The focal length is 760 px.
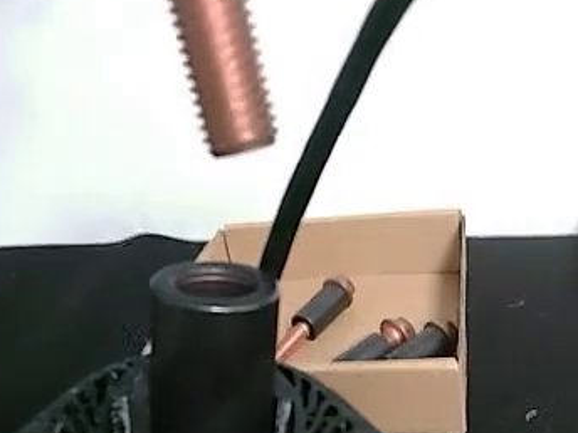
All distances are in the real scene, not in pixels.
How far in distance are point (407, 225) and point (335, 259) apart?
50 mm

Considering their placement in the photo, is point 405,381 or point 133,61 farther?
point 133,61

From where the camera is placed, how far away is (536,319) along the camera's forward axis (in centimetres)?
42.1

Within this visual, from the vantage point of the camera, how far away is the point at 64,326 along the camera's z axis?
0.492 metres

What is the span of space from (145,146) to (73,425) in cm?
45.4

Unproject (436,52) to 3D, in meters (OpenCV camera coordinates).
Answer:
(0.086, -0.096, 0.466)

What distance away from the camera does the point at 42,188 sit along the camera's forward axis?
1.917 ft

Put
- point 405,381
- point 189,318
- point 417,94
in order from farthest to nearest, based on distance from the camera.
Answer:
point 417,94 > point 405,381 > point 189,318

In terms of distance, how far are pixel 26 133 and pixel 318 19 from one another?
0.783 feet

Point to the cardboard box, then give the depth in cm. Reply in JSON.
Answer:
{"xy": [432, 388], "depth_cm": 33.2}

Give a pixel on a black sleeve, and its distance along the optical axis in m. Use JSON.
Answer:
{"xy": [214, 365], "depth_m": 0.106}

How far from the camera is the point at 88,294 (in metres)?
0.529

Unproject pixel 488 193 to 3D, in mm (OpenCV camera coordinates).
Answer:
(125, -14, 499)

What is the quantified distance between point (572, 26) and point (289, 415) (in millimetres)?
386

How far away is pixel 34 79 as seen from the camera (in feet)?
1.771

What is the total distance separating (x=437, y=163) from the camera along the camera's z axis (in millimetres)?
498

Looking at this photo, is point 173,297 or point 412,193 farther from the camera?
point 412,193

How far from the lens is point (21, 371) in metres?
0.448

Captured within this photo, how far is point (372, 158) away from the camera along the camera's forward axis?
19.95 inches
